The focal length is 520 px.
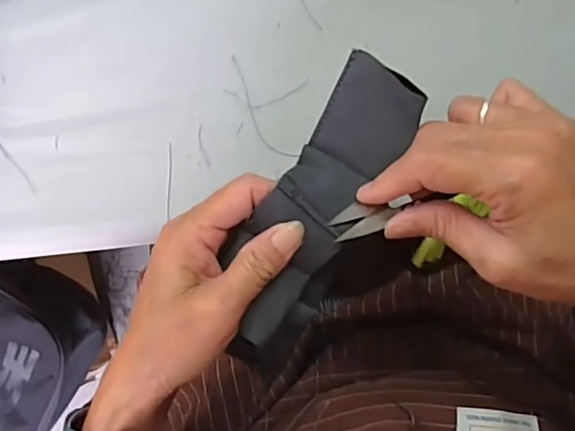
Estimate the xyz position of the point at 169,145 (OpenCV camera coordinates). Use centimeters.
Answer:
(-7.9, -4.7, 35.7)

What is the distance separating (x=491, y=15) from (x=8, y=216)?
350mm

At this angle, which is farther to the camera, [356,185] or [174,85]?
[174,85]

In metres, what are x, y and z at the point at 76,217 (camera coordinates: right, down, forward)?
(-0.142, 0.001, 0.362)

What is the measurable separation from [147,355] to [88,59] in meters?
0.22

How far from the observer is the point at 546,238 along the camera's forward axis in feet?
0.69

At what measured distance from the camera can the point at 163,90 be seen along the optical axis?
1.167 ft

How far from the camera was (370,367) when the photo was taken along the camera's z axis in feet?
1.31

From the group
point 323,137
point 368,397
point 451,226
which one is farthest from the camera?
point 368,397

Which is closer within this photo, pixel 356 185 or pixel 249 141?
pixel 356 185

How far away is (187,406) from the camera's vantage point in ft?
1.33

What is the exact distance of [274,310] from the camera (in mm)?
265

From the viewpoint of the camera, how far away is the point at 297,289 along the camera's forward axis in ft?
0.89

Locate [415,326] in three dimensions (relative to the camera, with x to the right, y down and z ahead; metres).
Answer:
(0.099, 0.085, 0.401)

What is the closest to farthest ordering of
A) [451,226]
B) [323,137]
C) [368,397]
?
[451,226]
[323,137]
[368,397]

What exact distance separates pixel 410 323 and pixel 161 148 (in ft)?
0.74

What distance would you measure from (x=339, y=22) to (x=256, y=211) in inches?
6.20

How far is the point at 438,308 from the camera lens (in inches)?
15.32

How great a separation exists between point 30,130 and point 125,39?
0.09 m

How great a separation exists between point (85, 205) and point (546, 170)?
286mm

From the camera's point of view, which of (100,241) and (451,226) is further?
(100,241)

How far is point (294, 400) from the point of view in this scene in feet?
1.25

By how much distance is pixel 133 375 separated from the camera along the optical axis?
0.810 feet
